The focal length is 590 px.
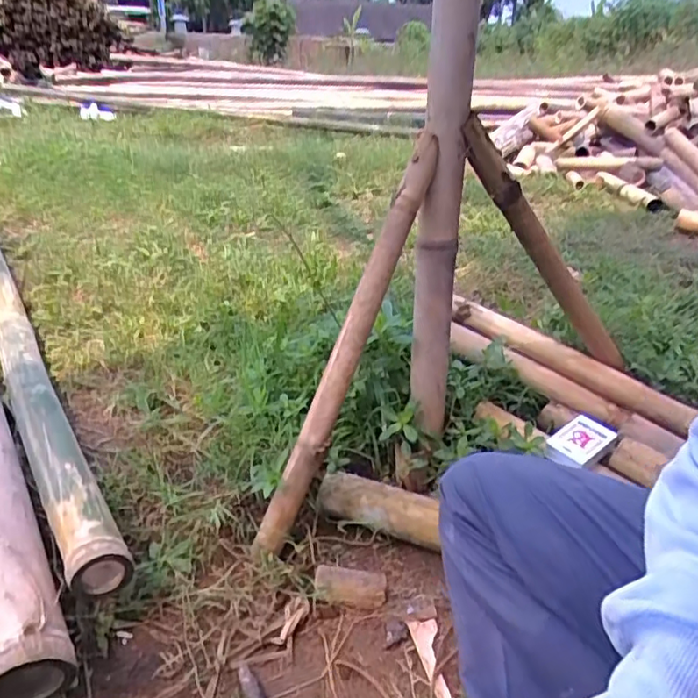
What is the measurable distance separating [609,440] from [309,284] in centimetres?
68.3

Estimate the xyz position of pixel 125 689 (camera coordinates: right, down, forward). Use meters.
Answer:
(-0.240, 0.366, 0.633)

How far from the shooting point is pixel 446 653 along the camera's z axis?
2.210 feet

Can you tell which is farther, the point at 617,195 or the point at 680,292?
the point at 617,195

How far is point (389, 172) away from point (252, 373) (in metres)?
1.406

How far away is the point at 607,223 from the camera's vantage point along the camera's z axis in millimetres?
1847

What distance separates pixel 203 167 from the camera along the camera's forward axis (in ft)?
7.194

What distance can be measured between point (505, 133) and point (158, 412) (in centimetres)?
221.7

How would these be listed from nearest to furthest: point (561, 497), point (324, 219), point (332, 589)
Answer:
point (561, 497) < point (332, 589) < point (324, 219)

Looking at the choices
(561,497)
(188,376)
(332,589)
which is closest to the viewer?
(561,497)

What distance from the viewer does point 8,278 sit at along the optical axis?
130.7 cm

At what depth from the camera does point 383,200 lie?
6.371 ft

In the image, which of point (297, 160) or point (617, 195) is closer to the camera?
point (617, 195)

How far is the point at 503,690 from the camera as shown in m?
0.496

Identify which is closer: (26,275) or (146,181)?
(26,275)

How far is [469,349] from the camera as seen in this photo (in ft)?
3.428

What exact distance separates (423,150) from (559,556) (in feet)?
1.586

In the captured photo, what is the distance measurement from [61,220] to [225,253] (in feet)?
1.957

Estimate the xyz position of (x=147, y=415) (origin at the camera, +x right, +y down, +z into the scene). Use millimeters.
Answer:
(-312, 103, 913)

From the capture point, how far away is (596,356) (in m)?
0.992

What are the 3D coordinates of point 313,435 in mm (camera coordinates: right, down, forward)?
(-46, 112, 763)

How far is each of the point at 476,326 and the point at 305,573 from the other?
0.546 metres

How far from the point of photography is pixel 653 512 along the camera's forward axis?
16.20 inches
